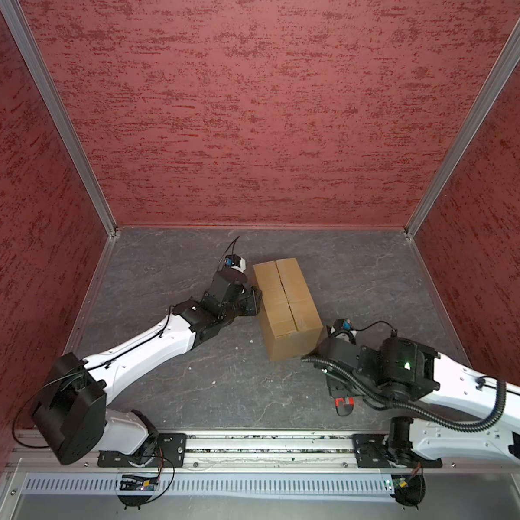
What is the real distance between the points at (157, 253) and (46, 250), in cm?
36.1
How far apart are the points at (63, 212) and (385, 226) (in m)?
1.160
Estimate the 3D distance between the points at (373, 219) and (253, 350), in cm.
71.5
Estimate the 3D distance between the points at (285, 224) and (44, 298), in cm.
85.1
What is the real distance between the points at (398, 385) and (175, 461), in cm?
57.1
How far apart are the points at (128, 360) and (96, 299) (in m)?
0.651
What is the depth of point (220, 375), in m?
0.875
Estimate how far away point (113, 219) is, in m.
1.241
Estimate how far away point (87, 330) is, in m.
0.973
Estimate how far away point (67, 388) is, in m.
0.470
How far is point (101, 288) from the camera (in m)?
1.067
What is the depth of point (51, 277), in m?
0.897
